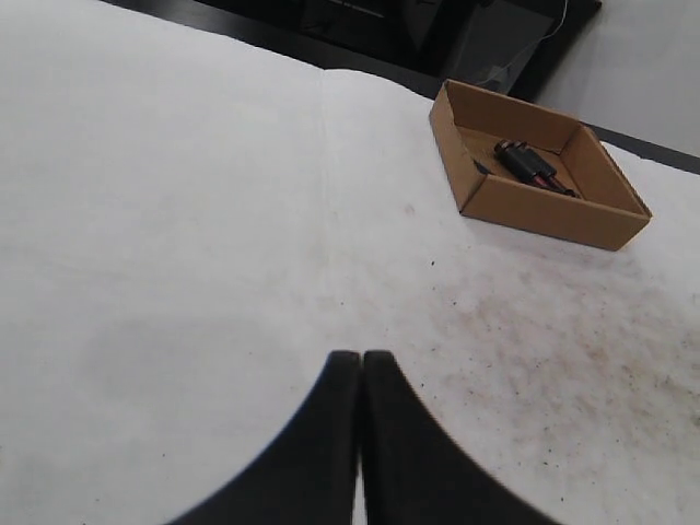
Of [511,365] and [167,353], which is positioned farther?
[511,365]

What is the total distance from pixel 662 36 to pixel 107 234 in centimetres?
121.1

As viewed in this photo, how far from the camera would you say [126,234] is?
0.288 m

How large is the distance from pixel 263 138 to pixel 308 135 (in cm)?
4.1

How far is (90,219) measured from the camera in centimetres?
28.7

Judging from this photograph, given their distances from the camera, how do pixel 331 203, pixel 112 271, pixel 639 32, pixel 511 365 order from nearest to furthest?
pixel 112 271 → pixel 511 365 → pixel 331 203 → pixel 639 32

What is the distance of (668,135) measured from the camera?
1066 mm

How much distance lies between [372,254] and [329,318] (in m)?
0.066

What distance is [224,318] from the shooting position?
10.64 inches

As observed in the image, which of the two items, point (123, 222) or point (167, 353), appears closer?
point (167, 353)

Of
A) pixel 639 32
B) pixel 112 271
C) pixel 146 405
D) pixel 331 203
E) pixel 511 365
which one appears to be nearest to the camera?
pixel 146 405

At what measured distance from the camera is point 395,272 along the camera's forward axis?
0.339m

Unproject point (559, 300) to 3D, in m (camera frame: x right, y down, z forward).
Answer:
(0.145, 0.043, 0.379)

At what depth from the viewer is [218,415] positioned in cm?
23.4

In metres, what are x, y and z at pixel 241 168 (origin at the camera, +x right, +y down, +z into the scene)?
(-0.074, -0.047, 0.362)

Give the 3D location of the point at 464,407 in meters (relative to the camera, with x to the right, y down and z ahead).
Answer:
(0.059, 0.087, 0.282)

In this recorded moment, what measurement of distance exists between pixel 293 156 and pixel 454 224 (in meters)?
0.129

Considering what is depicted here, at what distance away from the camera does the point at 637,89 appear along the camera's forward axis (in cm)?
116.5

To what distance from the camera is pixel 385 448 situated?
8.0 centimetres

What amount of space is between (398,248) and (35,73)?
26.7cm

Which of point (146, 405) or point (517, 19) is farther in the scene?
point (517, 19)

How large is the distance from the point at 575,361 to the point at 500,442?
3.74 inches

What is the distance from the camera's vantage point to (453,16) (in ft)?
6.936
